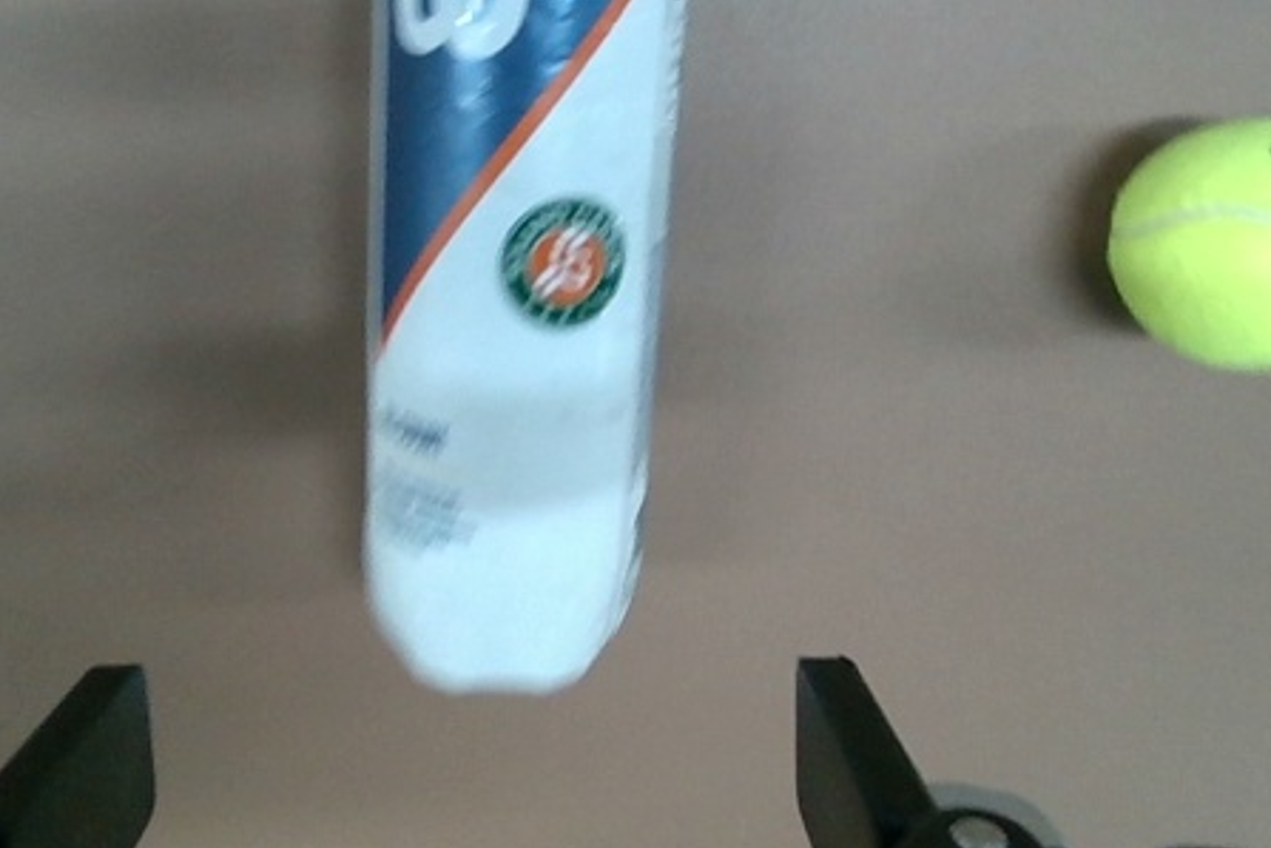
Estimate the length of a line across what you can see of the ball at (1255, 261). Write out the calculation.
Physical size: about 6.6 cm
Endpoints: (1255, 120), (1255, 371)
Size in pixels = 371 - 120 = 251 px
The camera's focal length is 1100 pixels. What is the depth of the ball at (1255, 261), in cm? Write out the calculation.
Depth = focal length * physical size / size in pixels = 1100 * 6.6 / 251 = 28.9 cm
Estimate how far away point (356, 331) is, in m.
0.324
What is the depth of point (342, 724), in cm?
36.1
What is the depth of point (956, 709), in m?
0.372
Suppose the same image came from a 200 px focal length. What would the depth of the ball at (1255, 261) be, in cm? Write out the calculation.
Depth = focal length * physical size / size in pixels = 200 * 6.6 / 251 = 5.3 cm
